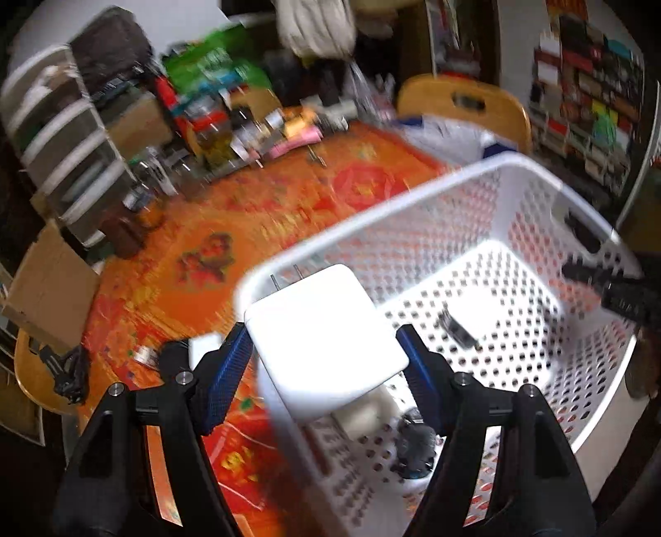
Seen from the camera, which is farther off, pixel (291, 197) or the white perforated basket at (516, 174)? pixel (291, 197)
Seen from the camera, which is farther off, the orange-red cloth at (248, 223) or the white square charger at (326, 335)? orange-red cloth
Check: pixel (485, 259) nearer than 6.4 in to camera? No
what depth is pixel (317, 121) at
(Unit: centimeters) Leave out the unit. 58.1
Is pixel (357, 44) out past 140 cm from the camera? No
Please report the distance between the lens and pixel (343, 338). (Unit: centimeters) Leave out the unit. 9.8
